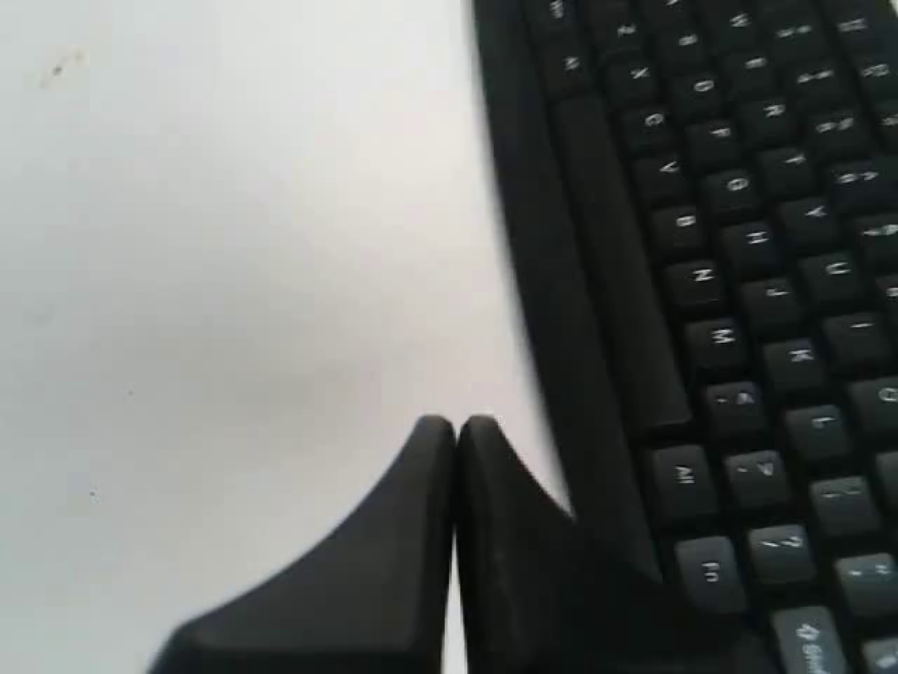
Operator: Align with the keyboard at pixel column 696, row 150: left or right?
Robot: Right.
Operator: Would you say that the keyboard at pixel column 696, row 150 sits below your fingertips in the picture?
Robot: No.
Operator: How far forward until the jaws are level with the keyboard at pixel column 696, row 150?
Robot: ~129 mm.
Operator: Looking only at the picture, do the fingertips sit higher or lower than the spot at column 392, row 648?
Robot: Higher.
